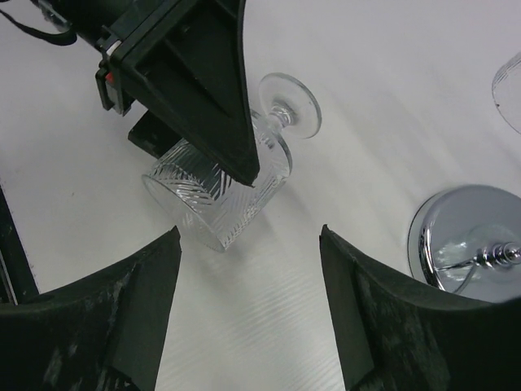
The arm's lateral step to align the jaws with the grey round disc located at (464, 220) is 20 cm to the right.
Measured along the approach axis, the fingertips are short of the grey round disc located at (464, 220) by 9 cm.
